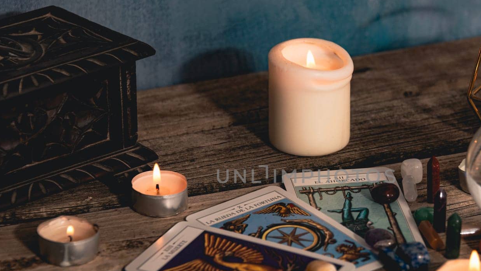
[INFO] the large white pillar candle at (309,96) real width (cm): 6
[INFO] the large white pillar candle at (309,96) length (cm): 8
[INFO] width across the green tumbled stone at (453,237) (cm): 1
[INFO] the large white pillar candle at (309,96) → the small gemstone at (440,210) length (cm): 13
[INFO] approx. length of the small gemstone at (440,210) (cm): 3
